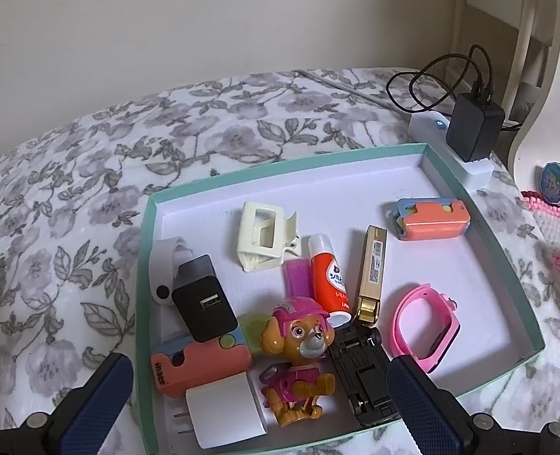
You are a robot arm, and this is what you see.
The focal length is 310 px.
Q: From where this photo was taken, how far away is point 161,410 in metres?
A: 0.180 m.
Q: need distance point 241,226 to point 157,330
In metres, please.
A: 0.108 m.
Q: camera to point 157,330 distance pls
In metres, please.
A: 0.219 m.
Q: What's the camera's distance to point 241,226 in metres?
A: 0.239 m.
Q: Is point 121,447 nearer the camera than point 74,439 is?
A: No.
Q: Okay, point 364,419 versus point 381,43: which one's closer to the camera?
A: Point 364,419.
Q: Checking: how far is point 161,410 from point 121,447 in metres?
A: 0.049 m.
Q: What's the distance between point 364,419 and point 74,439 in metres?
A: 0.145 m.
